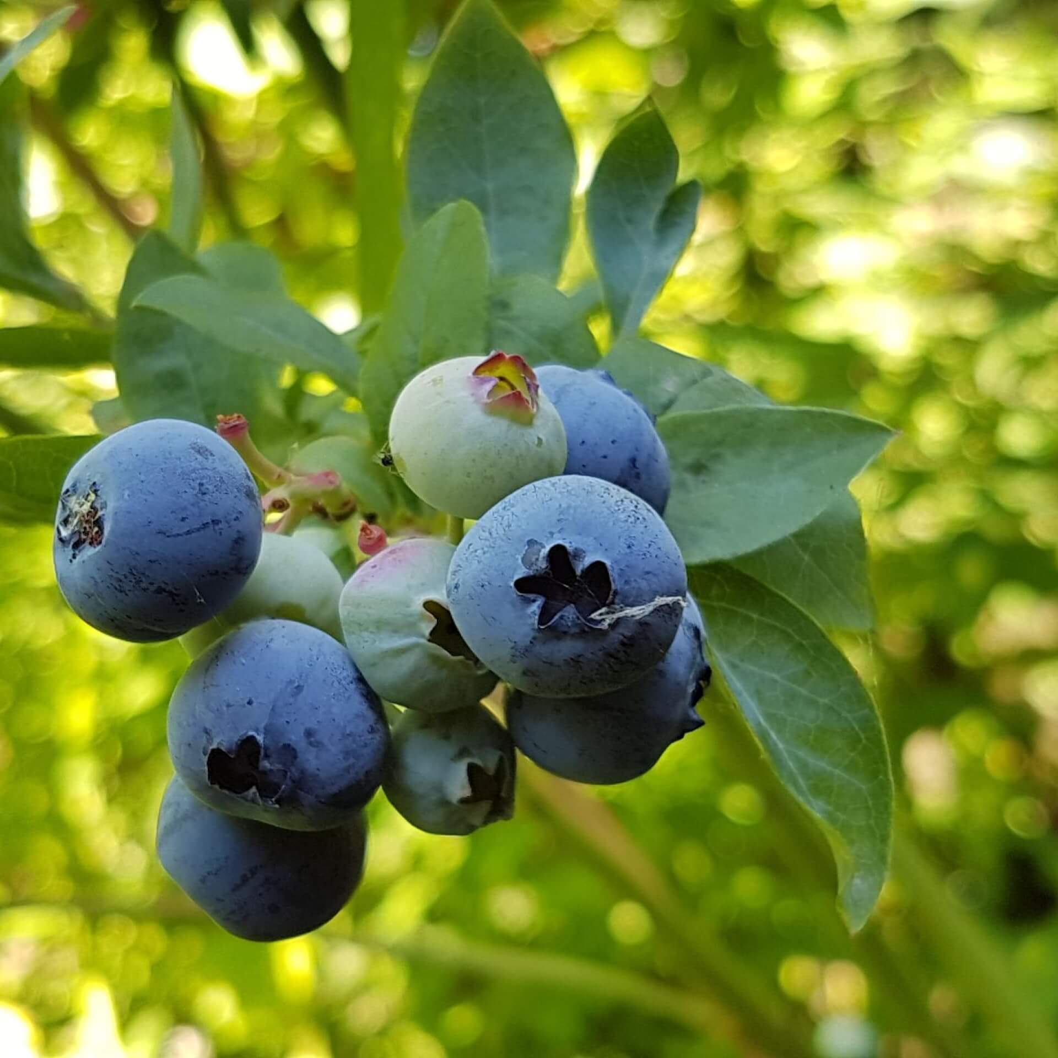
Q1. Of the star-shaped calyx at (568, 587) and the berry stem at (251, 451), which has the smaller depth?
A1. Going with the star-shaped calyx.

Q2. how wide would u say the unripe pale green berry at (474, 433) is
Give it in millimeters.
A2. I'd say 12 millimeters.

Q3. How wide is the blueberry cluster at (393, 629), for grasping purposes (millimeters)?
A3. Close to 37 millimeters.

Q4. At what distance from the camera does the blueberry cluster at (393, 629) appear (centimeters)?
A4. Approximately 12.4 centimeters.

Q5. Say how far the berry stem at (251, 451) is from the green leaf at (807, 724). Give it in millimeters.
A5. The distance is about 48 millimeters.

